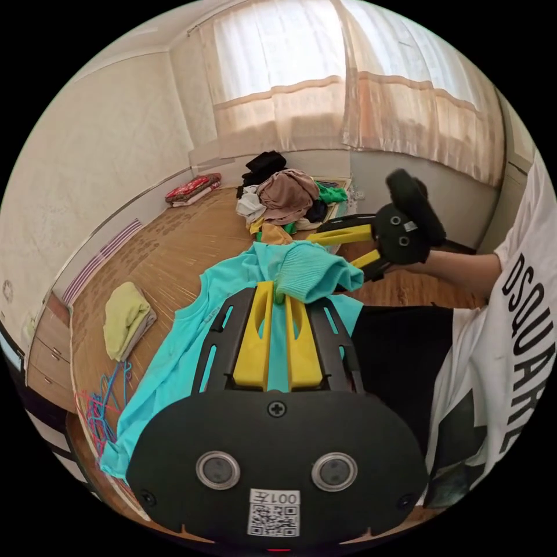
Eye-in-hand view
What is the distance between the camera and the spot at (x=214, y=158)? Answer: 1.482 m
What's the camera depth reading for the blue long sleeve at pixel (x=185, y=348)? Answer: 0.373 m
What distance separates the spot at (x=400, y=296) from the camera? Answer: 0.986 m
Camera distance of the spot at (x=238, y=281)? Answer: 0.509 m
